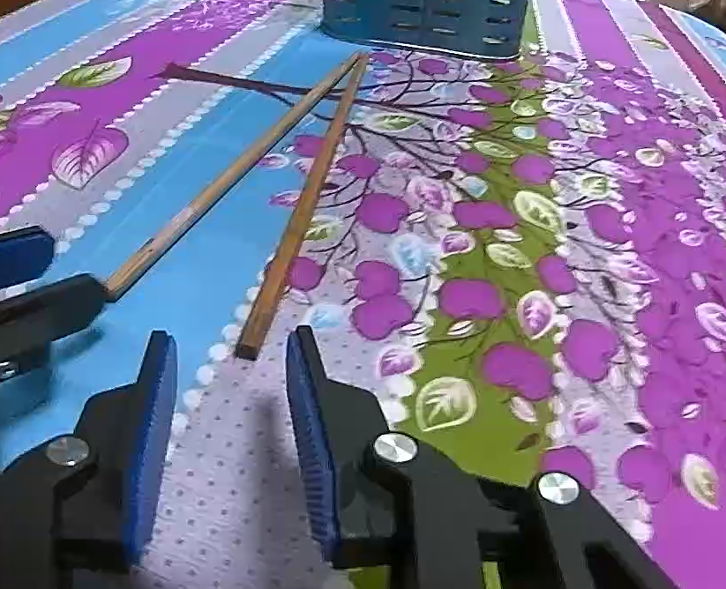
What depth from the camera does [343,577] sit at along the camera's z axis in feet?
0.385

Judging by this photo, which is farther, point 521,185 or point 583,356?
point 521,185

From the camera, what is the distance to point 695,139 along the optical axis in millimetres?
302

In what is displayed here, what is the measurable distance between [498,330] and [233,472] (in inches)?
3.77

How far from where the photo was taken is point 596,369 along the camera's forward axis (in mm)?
169

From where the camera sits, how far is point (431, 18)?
1.072 feet

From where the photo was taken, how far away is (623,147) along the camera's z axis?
279 millimetres

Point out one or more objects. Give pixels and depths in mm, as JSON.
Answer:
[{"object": "darker chopstick", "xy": [303, 204], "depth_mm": 211}]

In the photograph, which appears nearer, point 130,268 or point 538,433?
point 538,433

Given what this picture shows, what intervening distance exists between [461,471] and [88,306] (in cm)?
10.7

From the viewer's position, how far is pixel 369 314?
176mm

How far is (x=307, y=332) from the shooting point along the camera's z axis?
12.2 centimetres

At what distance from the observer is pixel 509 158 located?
9.98 inches

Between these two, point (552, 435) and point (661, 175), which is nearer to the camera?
point (552, 435)

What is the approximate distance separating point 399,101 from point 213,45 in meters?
0.142

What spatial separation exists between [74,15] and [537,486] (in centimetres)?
49.0

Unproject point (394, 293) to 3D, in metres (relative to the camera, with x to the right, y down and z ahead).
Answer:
(0.011, 0.000, 0.185)

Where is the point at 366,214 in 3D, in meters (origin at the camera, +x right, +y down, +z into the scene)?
(0.002, -0.031, 0.212)
